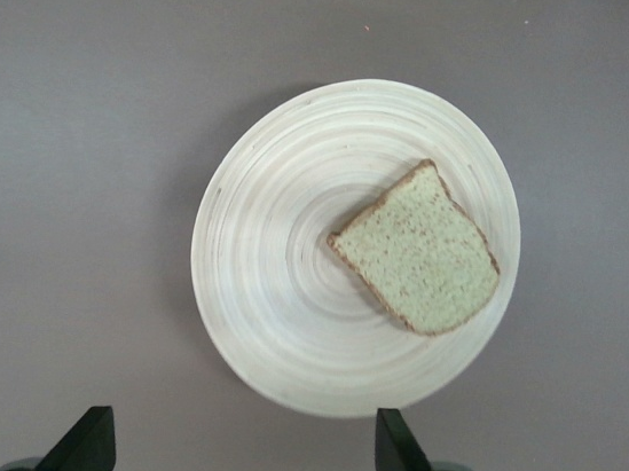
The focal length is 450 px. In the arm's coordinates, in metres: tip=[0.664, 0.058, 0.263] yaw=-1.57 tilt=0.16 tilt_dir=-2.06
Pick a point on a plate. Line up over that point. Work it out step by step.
Plate: pixel (293, 321)
Where the gripper would land: (224, 295)
Error right in the picture ~ 0.065 m
Error up in the picture ~ -0.033 m
Picture right, in the arm's axes = (cos(yaw), sin(yaw)) = (cos(-1.57), sin(-1.57)) = (0.001, -1.000)
Picture up, in the arm's axes = (-sin(yaw), cos(yaw)) = (1.000, 0.001)
Move = error right * picture right + error up * picture up = 0.065 * (0.001, -1.000) + (-0.033) * (1.000, 0.001) = (-0.033, -0.065) m
New position = tip + move = (0.664, 0.058) + (-0.033, -0.065) = (0.631, -0.007) m
Distance to move = sqrt((-0.033)**2 + (-0.065)**2) = 0.073 m
Lined up to begin with (within 0.02 m)? 0.073 >= 0.02, so no
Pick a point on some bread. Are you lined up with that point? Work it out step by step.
Bread: pixel (415, 246)
Where the gripper would land: (224, 295)
Error right in the picture ~ 0.175 m
Error up in the picture ~ 0.037 m
Picture right, in the arm's axes = (cos(yaw), sin(yaw)) = (cos(-1.57), sin(-1.57)) = (0.001, -1.000)
Picture up, in the arm's axes = (-sin(yaw), cos(yaw)) = (1.000, 0.001)
Move = error right * picture right + error up * picture up = 0.175 * (0.001, -1.000) + 0.037 * (1.000, 0.001) = (0.037, -0.175) m
New position = tip + move = (0.664, 0.058) + (0.037, -0.175) = (0.701, -0.117) m
Distance to move = sqrt(0.037**2 + (-0.175)**2) = 0.179 m
Lined up (within 0.02 m)? 0.179 >= 0.02, so no
